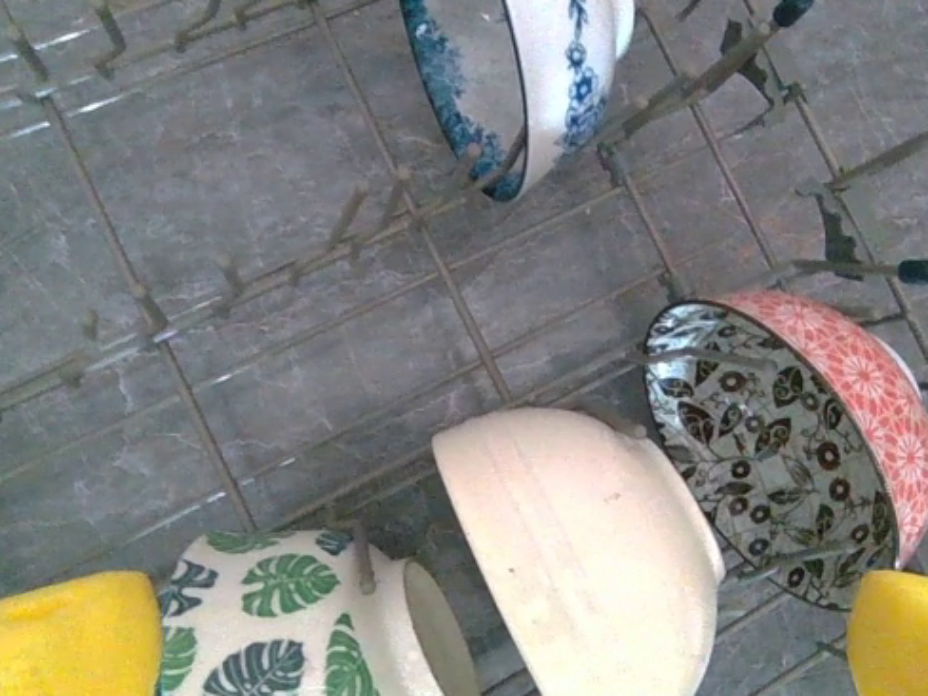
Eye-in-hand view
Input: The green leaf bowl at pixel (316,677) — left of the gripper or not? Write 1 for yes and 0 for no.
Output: 1
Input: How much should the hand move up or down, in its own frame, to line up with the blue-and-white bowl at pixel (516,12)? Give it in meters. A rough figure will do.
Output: up: 0.06
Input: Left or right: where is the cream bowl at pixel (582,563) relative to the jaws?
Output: right
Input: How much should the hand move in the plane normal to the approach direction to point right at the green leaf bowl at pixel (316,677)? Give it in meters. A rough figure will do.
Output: left: 0.05, then down: 0.09
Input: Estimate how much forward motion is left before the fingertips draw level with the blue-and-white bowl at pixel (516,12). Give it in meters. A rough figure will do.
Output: 0.15
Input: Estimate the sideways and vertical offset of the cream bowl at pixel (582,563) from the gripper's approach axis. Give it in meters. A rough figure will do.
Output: right: 0.02, then down: 0.07
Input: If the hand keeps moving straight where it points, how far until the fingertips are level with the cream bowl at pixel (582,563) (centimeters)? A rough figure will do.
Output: 8
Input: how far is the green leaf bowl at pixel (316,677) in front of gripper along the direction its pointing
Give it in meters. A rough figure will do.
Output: 0.06
